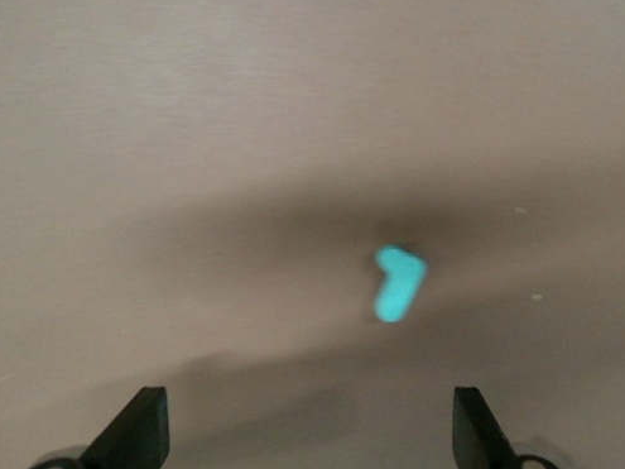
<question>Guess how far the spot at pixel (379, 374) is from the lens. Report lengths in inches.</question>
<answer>7.5 in.</answer>
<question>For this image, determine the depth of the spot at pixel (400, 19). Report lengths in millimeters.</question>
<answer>163 mm.</answer>
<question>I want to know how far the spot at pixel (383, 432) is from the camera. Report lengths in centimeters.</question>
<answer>19.4 cm.</answer>
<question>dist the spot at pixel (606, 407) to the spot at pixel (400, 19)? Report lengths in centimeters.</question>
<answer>17.4 cm.</answer>
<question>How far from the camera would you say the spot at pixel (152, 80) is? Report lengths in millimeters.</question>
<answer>165 mm.</answer>
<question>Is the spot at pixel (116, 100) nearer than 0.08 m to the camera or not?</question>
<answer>No.</answer>
